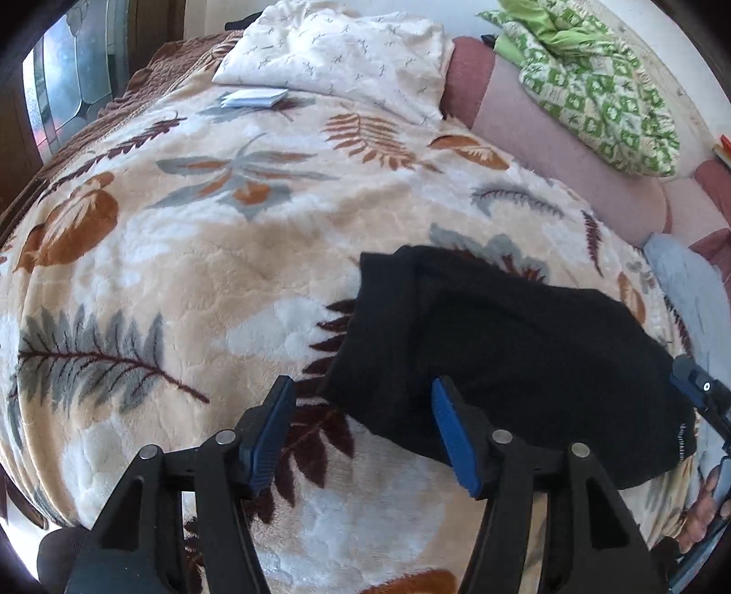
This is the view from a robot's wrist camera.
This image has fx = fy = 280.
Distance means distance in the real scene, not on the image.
Between the spot at 581,369 and the spot at 311,142, the distance is 339 mm.
In this image, the depth of the spot at 311,142 is roughly 264 mm.
From the camera's viewpoint, the closer of the spot at 216,181 and the spot at 377,478 is the spot at 377,478.
Depth-wise, the spot at 283,148 exceeds the spot at 581,369 by 72 mm.
In camera coordinates, the spot at 299,389 has a depth of 136 mm.
From where the picture was taken, the spot at 315,540 is about 100 mm away.
